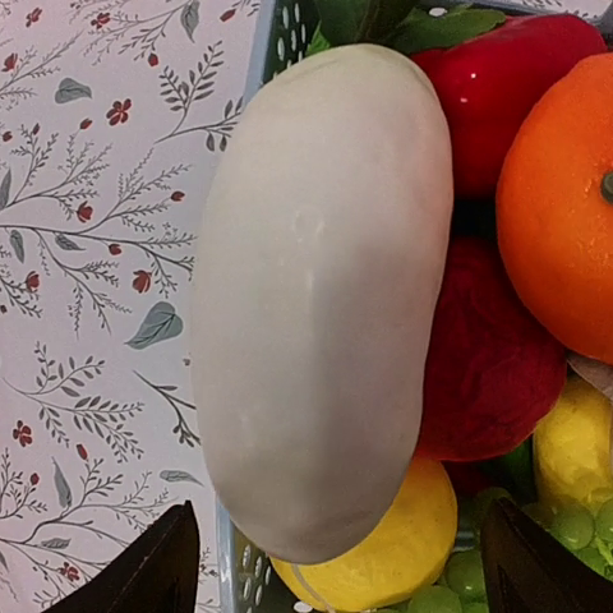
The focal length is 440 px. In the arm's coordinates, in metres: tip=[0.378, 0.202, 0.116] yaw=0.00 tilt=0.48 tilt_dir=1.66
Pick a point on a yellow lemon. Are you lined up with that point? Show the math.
Yellow lemon: pixel (383, 549)
Going straight down, the gripper lands at: (339, 526)
Gap right in the picture ≈ 0.012 m
Gap up in the picture ≈ -0.025 m
Picture right, in the arm's axes = (cos(yaw), sin(yaw)) = (cos(0.00), sin(0.00)) = (1.000, 0.000)
Picture up, in the arm's axes = (-sin(yaw), cos(yaw)) = (0.000, 1.000)
Move = gap right × picture right + gap up × picture up = 0.012 × (1.000, 0.000) + (-0.025) × (0.000, 1.000) = (0.012, -0.025) m
Goal = tip + move = (0.378, 0.202) + (0.012, -0.025) = (0.390, 0.177) m
Length of the move = √(0.012² + (-0.025)²) = 0.028 m
Lined up (within 0.02 m)? 0.028 ≥ 0.02, so no
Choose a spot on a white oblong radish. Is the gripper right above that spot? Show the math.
White oblong radish: pixel (319, 295)
Going straight down, the gripper lands at: (339, 526)
Gap right in the picture ≈ -0.001 m
Gap up in the picture ≈ 0.053 m
Picture right, in the arm's axes = (cos(yaw), sin(yaw)) = (cos(0.00), sin(0.00)) = (1.000, 0.000)
Picture up, in the arm's axes = (-sin(yaw), cos(yaw)) = (0.000, 1.000)
Move = gap right × picture right + gap up × picture up = -0.001 × (1.000, 0.000) + 0.053 × (0.000, 1.000) = (-0.001, 0.053) m
Goal = tip + move = (0.378, 0.202) + (-0.001, 0.053) = (0.377, 0.255) m
Length of the move = √((-0.001)² + 0.053²) = 0.053 m
Lined up (within 0.02 m)? 0.053 ≥ 0.02, so no
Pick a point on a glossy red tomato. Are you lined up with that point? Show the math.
Glossy red tomato: pixel (505, 77)
Going straight down, the gripper lands at: (339, 526)
Gap right in the picture ≈ 0.047 m
Gap up in the picture ≈ 0.112 m
Picture right, in the arm's axes = (cos(yaw), sin(yaw)) = (cos(0.00), sin(0.00)) = (1.000, 0.000)
Picture up, in the arm's axes = (-sin(yaw), cos(yaw)) = (0.000, 1.000)
Move = gap right × picture right + gap up × picture up = 0.047 × (1.000, 0.000) + 0.112 × (0.000, 1.000) = (0.047, 0.112) m
Goal = tip + move = (0.378, 0.202) + (0.047, 0.112) = (0.425, 0.314) m
Length of the move = √(0.047² + 0.112²) = 0.121 m
Lined up (within 0.02 m)? 0.121 ≥ 0.02, so no
